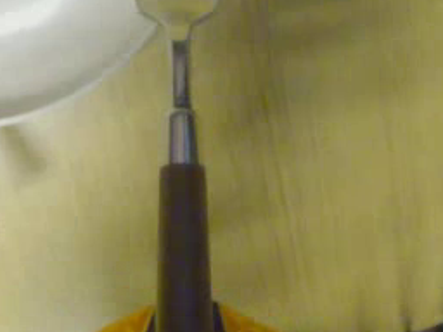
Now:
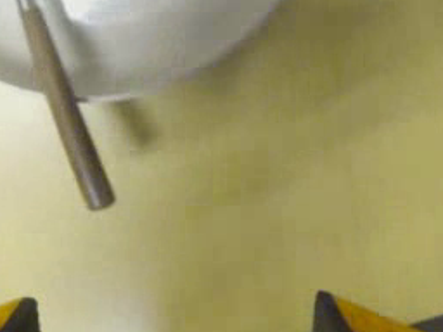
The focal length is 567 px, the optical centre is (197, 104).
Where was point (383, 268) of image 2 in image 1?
[304, 292]
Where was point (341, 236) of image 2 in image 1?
[258, 263]
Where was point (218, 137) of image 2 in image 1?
[115, 161]
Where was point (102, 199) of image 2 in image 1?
out of view
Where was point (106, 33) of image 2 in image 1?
out of view
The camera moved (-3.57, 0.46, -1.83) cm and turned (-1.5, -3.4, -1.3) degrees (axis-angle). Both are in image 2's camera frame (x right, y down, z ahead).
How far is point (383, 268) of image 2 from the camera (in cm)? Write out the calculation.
Match in image 1: (304, 292)
Lens distortion: too large to triangulate
Estimated depth ≈ 32.6 cm
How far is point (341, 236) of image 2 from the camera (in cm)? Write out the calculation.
Match in image 1: (258, 263)
Lens distortion: too large to triangulate
Estimated depth ≈ 31.6 cm
